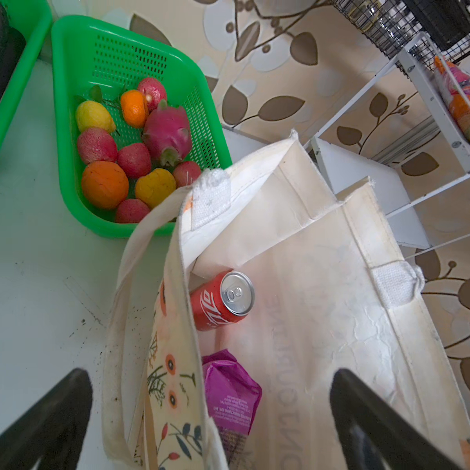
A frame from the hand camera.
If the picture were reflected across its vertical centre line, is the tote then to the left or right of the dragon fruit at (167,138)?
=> left
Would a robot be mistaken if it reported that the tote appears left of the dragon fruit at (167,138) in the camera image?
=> yes
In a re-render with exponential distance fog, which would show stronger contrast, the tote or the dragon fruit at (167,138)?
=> the tote
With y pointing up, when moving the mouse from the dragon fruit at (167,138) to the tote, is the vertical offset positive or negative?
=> negative
